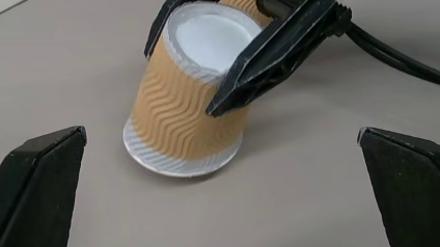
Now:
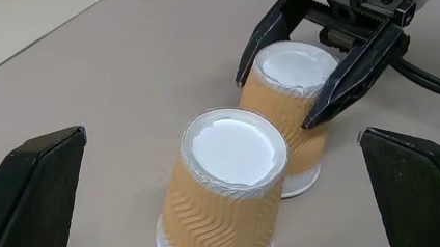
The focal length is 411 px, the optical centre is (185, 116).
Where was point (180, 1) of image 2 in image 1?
out of view
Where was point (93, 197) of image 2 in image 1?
hidden
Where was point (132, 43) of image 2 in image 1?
[135, 1]
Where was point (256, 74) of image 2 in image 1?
moved
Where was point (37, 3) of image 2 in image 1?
out of view
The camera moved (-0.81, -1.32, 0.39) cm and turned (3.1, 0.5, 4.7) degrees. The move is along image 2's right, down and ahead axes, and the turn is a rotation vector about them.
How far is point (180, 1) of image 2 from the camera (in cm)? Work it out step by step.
Same point in image 1: out of view, so can't triangulate
Depth by eye: about 42.9 cm
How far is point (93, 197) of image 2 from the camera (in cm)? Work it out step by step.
Same point in image 1: hidden, so can't triangulate
Depth by eye: about 25.6 cm
